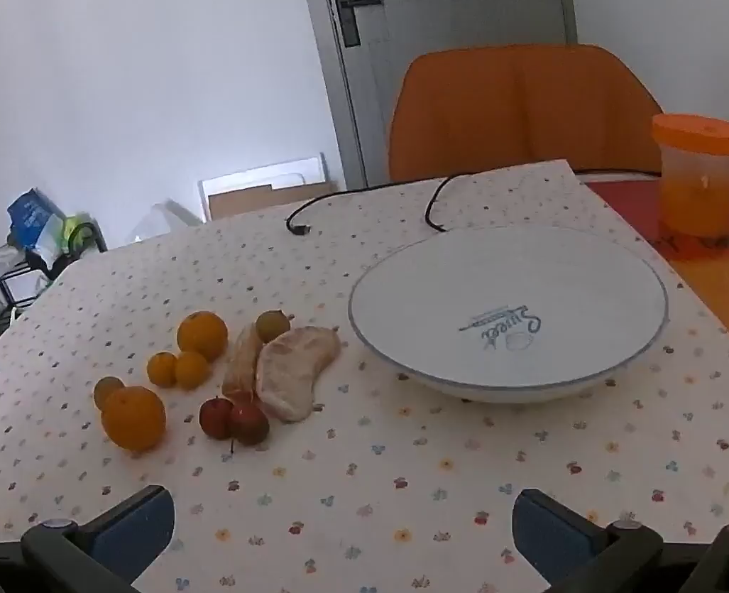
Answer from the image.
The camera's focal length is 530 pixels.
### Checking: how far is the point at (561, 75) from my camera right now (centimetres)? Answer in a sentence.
The depth of the point at (561, 75) is 79.6 cm.

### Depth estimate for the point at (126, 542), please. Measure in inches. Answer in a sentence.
Measured from the camera, the point at (126, 542) is 3.7 in away.

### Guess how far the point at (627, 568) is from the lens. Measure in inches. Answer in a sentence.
The estimated depth of the point at (627, 568) from the camera is 2.6 in.

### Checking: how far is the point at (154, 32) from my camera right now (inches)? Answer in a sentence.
Measured from the camera, the point at (154, 32) is 63.1 in away.

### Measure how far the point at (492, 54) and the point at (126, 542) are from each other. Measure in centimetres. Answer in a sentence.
Between the point at (492, 54) and the point at (126, 542), the distance is 90.6 cm.

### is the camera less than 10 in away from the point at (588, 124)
No

